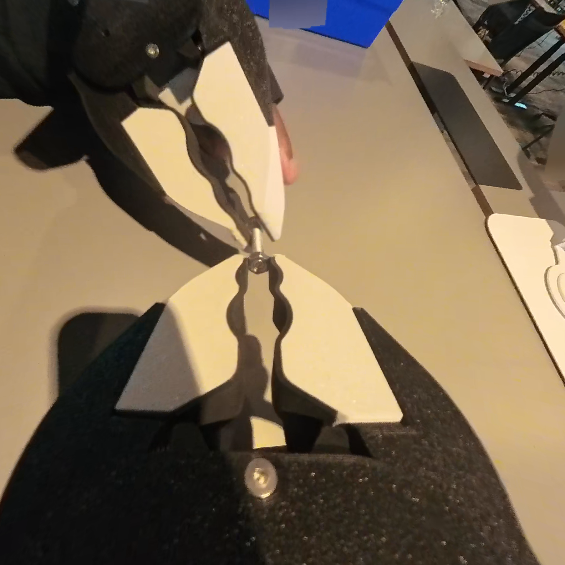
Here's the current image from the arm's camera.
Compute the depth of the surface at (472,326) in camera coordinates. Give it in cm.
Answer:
28.8 cm
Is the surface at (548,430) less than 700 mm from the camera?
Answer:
yes
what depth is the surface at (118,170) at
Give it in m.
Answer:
0.211 m
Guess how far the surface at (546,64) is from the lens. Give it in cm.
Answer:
442.4 cm
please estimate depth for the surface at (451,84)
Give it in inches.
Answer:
20.0 in
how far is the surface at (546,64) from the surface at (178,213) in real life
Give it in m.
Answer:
6.468 m
